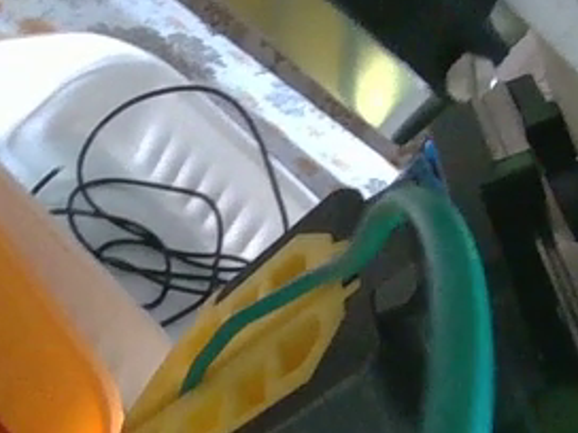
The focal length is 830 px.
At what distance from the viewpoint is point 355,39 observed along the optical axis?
3.83 inches

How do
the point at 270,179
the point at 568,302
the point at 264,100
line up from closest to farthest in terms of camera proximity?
the point at 568,302, the point at 270,179, the point at 264,100

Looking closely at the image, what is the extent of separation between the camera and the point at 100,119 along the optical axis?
19.61 inches

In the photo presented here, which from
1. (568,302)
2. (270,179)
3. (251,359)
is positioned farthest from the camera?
(270,179)

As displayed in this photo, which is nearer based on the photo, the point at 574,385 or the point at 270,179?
the point at 574,385

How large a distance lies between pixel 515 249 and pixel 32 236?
24.7 centimetres

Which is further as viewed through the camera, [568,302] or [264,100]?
[264,100]

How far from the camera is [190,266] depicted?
0.466 m

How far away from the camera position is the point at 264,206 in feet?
1.544

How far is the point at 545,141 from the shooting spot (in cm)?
14.5

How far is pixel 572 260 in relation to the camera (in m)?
0.123

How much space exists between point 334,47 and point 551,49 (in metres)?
0.025

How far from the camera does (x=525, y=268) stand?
135mm

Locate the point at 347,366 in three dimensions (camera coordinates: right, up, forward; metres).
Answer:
(0.009, -0.022, 0.122)

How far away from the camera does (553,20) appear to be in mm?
97

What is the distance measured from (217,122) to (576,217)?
36.4 cm

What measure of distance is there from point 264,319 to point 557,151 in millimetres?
58

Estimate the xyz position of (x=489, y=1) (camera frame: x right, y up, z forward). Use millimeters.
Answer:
(22, 23, 95)

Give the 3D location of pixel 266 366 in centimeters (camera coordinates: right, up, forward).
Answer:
(-0.4, -2.6, 14.1)

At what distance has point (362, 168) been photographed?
0.667 m

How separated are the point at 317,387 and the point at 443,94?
0.048m

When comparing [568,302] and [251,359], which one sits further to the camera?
[251,359]

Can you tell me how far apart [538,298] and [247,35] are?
681mm
